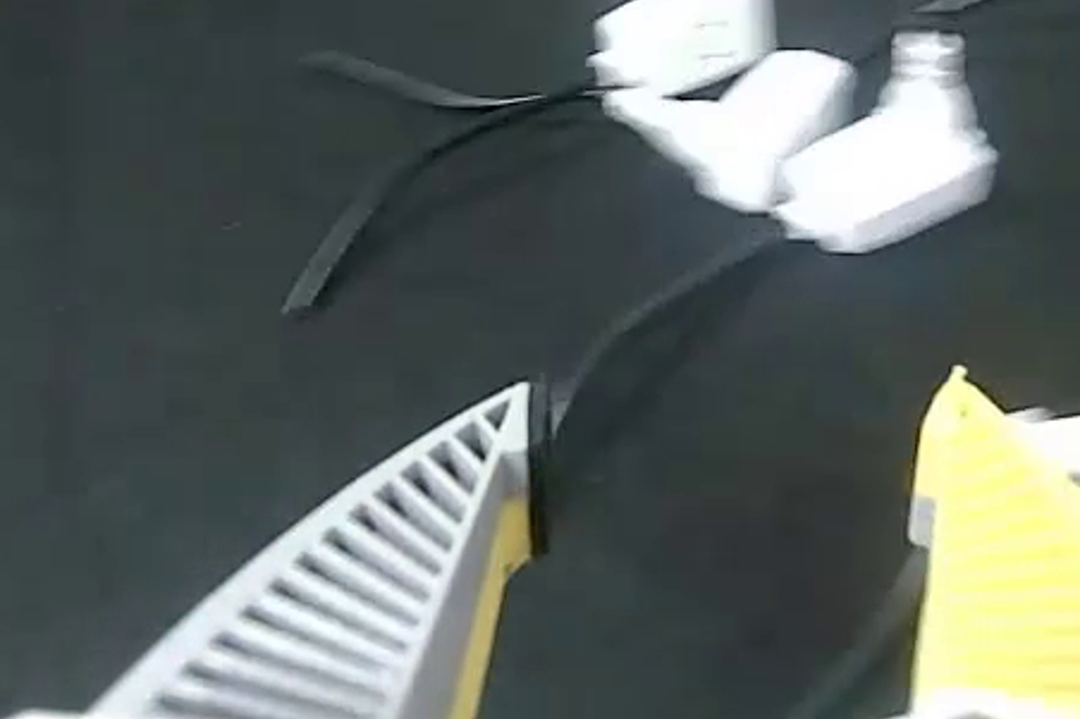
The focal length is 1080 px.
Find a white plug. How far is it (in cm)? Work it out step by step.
Position in the image: (906, 168)
Edge pixels: (857, 122), (960, 211)
Size in pixels = sqrt((960 - 857)**2 + (211 - 122)**2) = 136 px
Real size ~ 4.0 cm
Distance from the camera = focal length * real size / size in pixels = 1080 * 4.0 / 136 = 31.8 cm
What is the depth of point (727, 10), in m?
0.347
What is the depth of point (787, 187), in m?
0.315
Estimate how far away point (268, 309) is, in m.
0.314
